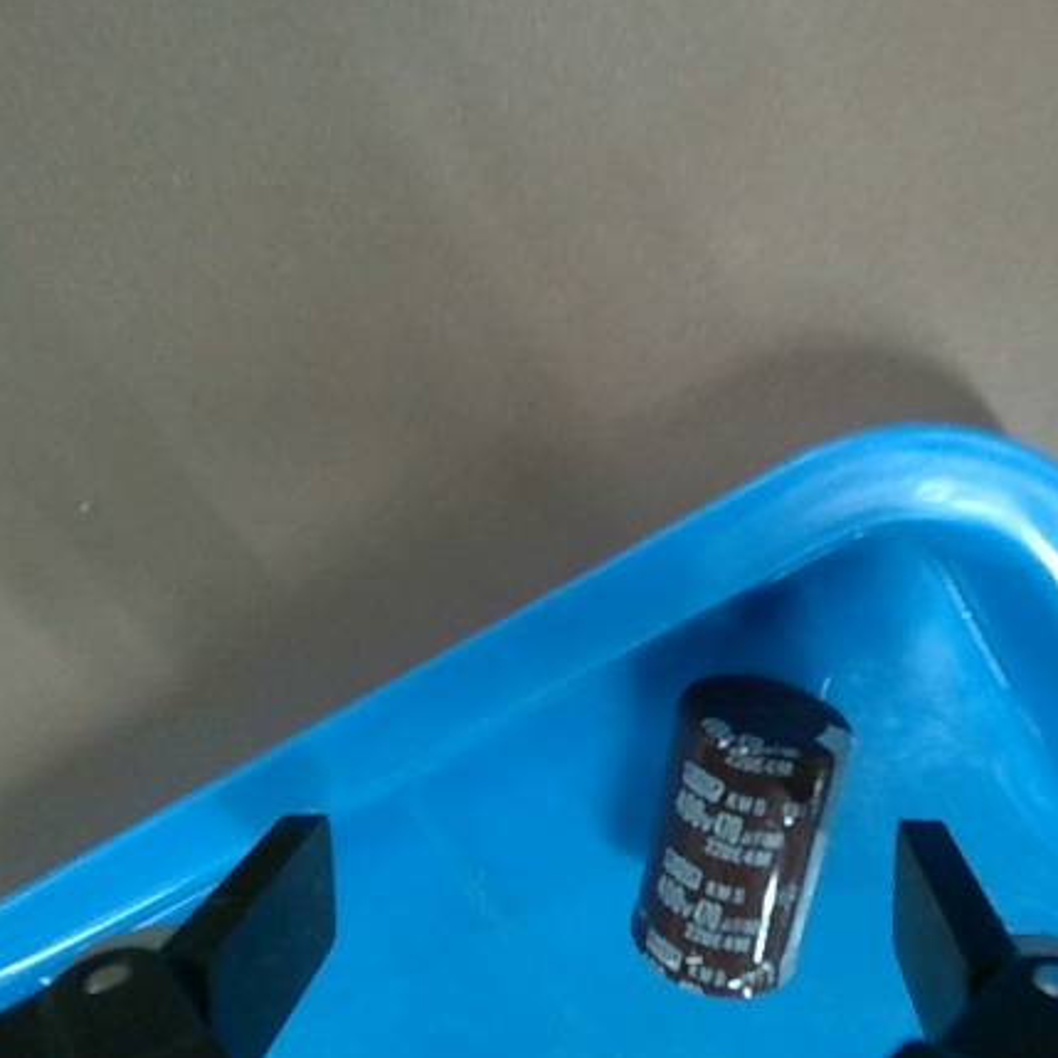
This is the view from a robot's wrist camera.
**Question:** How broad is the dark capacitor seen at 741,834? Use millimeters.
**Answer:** 27 millimeters

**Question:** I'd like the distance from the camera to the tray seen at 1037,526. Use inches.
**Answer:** 5.4 inches

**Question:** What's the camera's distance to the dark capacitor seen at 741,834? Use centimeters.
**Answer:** 15.3 centimeters

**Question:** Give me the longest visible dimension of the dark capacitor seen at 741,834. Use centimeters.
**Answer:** 5.3 centimeters

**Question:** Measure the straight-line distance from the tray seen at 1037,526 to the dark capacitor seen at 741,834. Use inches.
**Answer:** 2.6 inches

